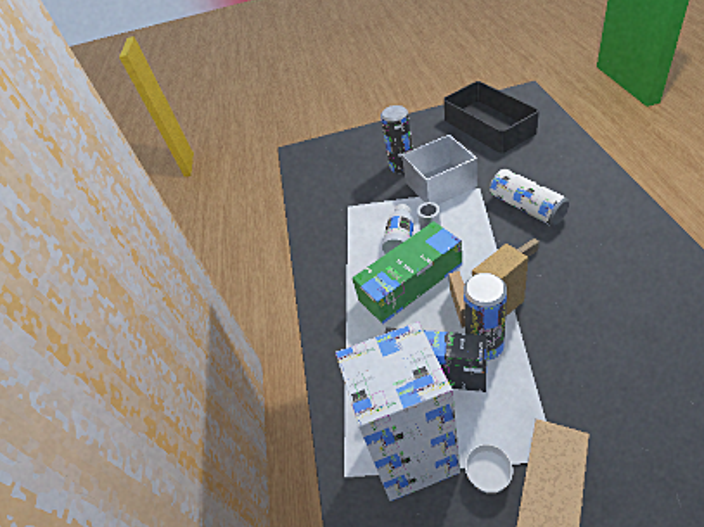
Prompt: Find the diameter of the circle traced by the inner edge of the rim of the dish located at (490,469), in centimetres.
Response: 5.1

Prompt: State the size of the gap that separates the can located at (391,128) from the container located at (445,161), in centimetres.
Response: 2.7

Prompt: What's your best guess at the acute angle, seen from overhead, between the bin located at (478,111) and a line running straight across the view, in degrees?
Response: 58

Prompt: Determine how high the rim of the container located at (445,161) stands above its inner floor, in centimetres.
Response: 6.7

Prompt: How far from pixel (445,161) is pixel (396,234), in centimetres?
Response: 25.6

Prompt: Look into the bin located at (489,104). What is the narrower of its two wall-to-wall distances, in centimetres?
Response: 10.1

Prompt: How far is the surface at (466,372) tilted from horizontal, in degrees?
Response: 90

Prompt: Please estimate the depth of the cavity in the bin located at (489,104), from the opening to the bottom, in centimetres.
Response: 5.1

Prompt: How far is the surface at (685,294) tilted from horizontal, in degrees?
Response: 0

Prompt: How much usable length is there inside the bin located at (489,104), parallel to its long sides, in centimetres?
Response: 18.5

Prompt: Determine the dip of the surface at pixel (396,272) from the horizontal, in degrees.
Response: 1

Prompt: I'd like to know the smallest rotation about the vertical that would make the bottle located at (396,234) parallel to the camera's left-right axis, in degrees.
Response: 79

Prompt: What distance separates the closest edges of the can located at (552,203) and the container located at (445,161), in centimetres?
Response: 3.7

